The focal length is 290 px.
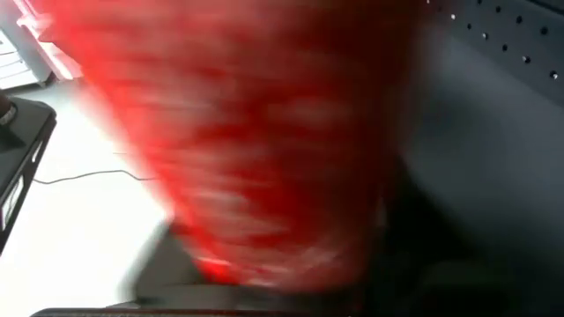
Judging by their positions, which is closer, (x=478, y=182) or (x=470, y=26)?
(x=478, y=182)

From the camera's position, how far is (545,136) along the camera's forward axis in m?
0.203

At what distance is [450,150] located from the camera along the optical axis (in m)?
0.213

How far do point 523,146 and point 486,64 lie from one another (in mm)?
83

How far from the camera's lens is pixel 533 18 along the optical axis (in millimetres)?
200

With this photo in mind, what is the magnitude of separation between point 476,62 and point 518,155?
9.9 centimetres

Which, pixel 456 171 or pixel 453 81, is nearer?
pixel 456 171

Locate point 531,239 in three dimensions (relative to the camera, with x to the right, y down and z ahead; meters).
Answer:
(0.144, 0.045, 0.168)

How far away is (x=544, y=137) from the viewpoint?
0.664ft

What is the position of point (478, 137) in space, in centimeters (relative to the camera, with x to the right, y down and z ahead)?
(14.7, -1.9, 21.7)

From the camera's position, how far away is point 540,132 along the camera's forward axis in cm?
20.5

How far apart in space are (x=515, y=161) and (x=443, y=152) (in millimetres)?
45

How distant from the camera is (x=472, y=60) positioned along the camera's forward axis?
0.255 m

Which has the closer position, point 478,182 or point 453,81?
point 478,182

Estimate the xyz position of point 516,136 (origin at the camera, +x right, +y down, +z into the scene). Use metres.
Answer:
(0.171, -0.019, 0.210)

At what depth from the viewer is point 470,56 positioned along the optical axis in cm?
25.7

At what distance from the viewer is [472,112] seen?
234 mm

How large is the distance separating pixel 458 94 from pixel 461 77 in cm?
2.5

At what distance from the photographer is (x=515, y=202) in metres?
0.182

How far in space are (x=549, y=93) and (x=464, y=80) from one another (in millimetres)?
67

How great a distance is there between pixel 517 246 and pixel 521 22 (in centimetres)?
16.2
